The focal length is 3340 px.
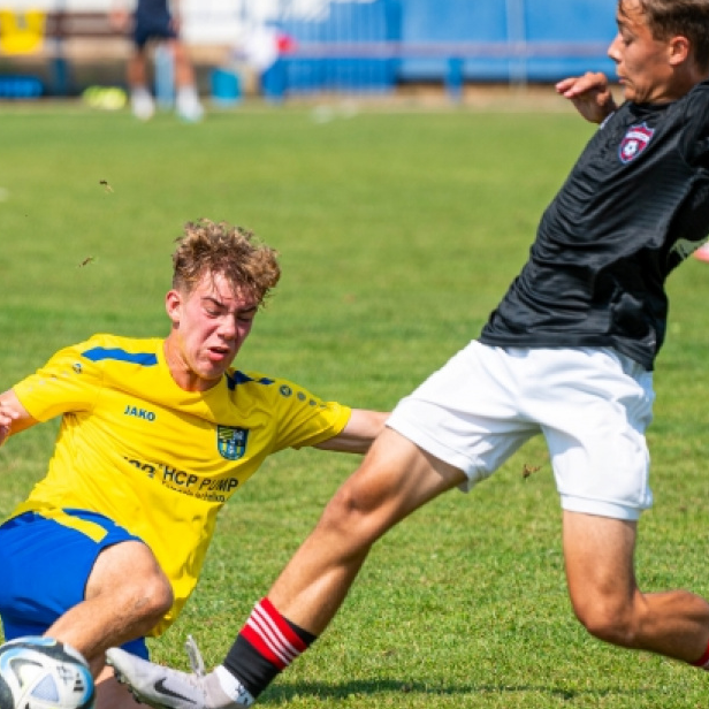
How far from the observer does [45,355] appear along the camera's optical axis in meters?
18.3

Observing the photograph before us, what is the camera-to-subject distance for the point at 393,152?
40.0m

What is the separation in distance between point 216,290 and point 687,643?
1618 mm

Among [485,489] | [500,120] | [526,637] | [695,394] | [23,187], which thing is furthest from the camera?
[500,120]

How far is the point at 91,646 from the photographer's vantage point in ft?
26.9

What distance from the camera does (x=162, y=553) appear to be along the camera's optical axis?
9003 millimetres

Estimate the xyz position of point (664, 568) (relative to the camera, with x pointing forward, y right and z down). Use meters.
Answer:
(11.51, 1.07, 0.74)

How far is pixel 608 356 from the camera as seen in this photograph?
799cm

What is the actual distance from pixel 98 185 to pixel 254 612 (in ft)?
79.6

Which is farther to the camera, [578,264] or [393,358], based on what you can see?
[393,358]

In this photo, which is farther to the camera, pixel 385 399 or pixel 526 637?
pixel 385 399

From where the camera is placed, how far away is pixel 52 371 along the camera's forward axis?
901cm

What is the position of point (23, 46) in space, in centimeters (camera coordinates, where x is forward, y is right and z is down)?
(6242, -619, -576)

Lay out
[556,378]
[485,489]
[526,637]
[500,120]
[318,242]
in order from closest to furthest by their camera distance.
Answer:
[556,378] → [526,637] → [485,489] → [318,242] → [500,120]

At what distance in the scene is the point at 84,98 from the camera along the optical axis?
61232 millimetres

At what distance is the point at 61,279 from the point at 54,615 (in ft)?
47.9

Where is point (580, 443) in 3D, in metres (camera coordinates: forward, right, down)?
(7.89, 0.54, 0.21)

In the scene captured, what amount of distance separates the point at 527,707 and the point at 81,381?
1500mm

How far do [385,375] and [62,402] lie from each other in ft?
27.9

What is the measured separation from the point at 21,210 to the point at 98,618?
21.6 m

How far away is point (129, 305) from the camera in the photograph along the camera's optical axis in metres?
21.2

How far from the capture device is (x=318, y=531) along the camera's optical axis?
27.1ft
